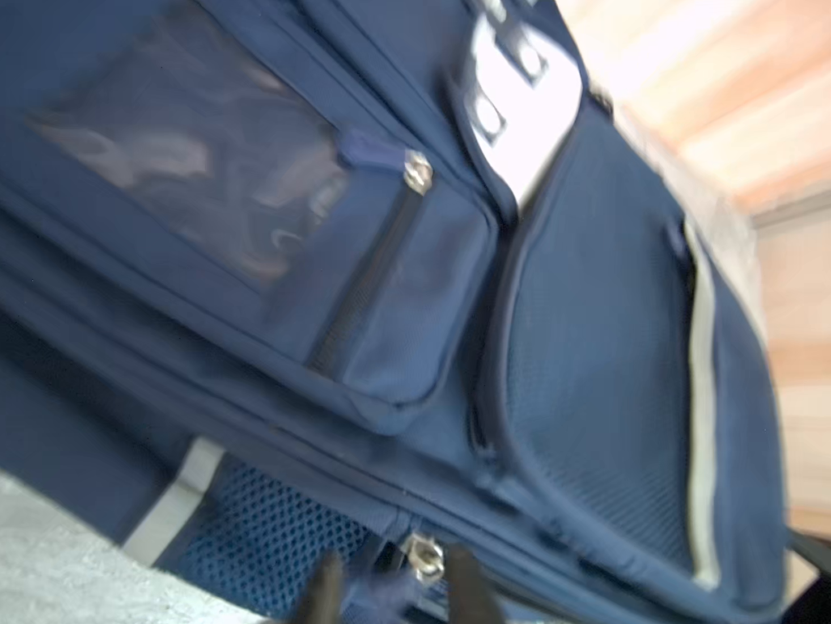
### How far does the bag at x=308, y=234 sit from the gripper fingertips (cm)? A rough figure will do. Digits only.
10

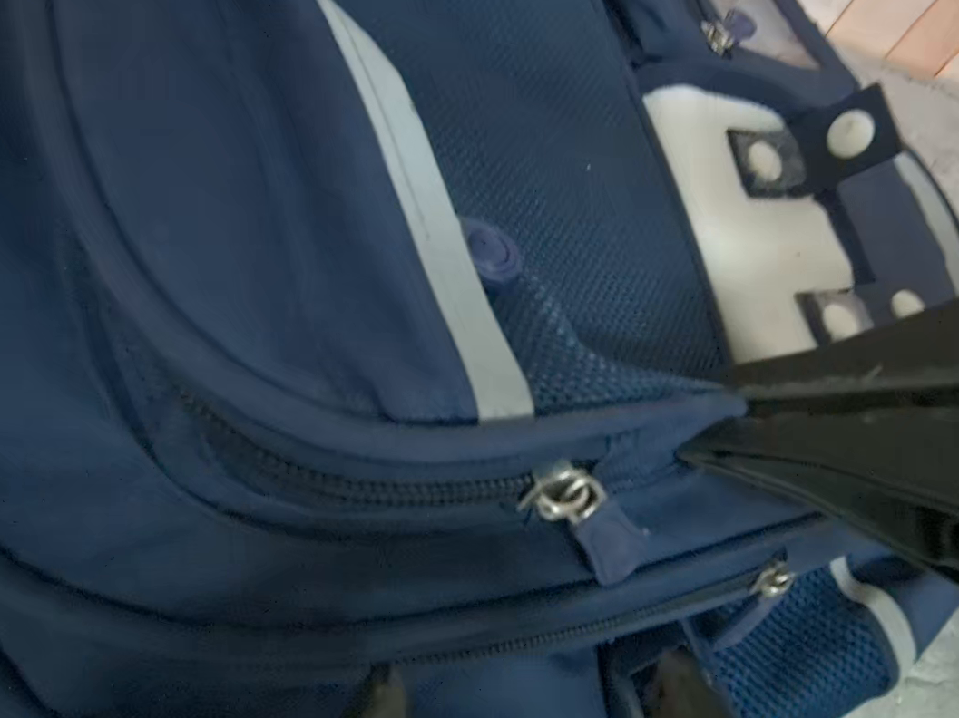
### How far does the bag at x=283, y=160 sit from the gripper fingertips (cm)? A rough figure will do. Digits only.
9

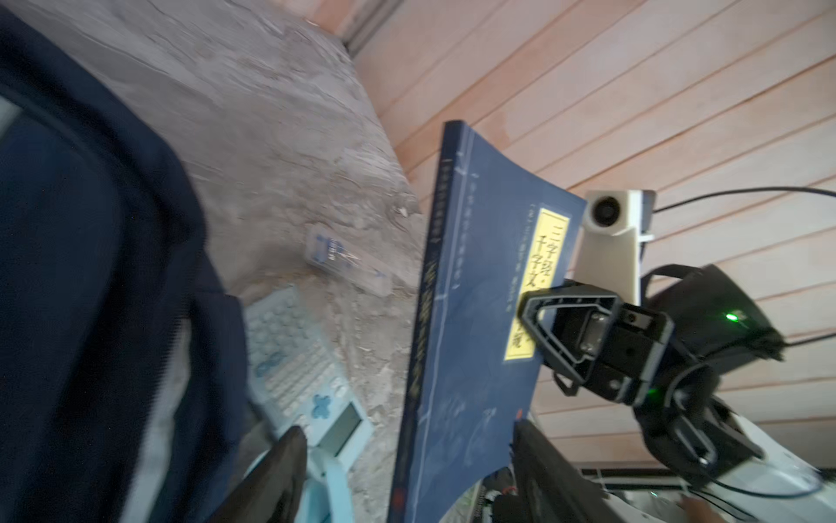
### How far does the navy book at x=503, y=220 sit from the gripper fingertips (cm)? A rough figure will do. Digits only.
11

